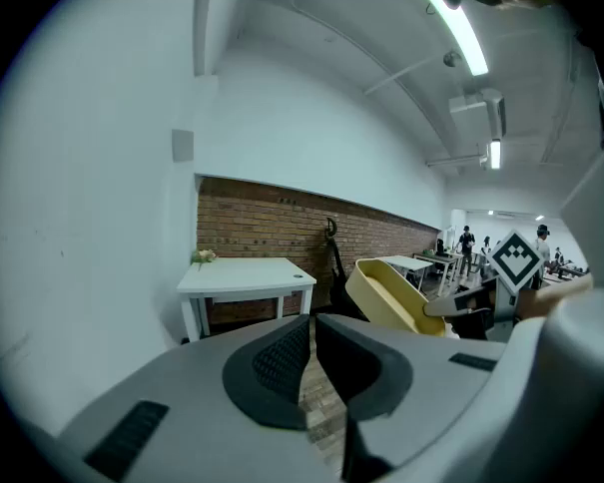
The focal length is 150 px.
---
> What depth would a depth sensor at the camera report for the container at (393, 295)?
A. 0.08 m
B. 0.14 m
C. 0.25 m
C
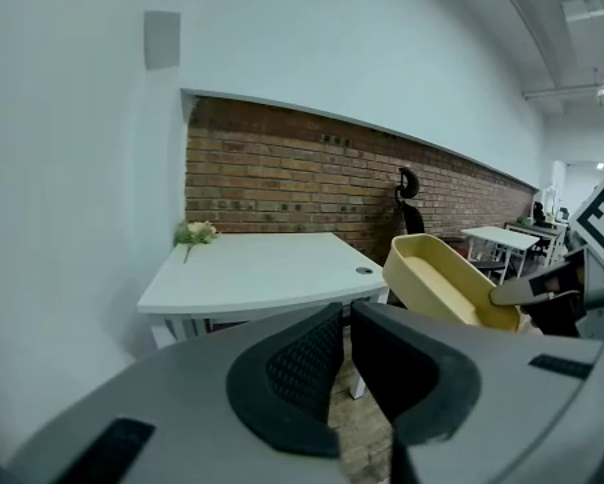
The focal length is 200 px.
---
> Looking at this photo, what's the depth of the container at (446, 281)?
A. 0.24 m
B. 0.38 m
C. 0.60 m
A
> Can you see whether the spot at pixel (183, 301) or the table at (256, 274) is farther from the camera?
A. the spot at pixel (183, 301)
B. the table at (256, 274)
B
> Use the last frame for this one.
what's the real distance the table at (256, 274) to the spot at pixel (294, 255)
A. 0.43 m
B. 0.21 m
B
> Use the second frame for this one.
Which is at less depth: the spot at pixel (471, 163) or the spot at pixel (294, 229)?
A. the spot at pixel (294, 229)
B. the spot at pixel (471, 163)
A
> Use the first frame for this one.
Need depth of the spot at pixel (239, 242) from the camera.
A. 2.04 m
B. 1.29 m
B
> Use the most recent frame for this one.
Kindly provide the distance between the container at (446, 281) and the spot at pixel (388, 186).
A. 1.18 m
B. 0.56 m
A
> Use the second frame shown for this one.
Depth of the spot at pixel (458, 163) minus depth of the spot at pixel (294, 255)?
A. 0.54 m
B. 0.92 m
A
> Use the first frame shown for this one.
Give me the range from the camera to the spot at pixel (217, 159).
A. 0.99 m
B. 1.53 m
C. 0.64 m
A
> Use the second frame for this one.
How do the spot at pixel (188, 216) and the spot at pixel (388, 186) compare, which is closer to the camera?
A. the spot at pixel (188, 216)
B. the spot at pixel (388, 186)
A
